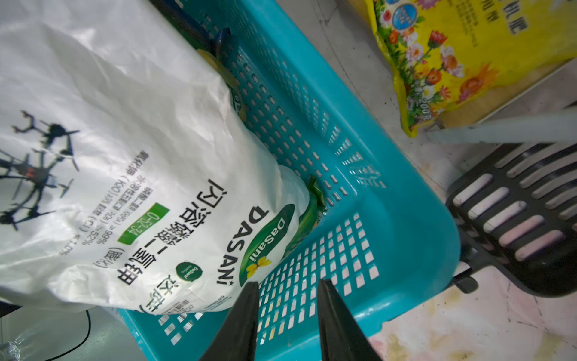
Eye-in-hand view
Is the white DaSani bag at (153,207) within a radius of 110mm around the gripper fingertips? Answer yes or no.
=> yes
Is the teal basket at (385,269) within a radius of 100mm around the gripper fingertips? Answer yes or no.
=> yes
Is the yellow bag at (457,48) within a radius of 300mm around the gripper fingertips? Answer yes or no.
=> yes
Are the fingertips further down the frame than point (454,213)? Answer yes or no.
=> yes
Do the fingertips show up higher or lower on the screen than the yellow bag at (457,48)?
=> lower
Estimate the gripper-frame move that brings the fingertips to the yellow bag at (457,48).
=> right: 107mm; up: 99mm; forward: 85mm
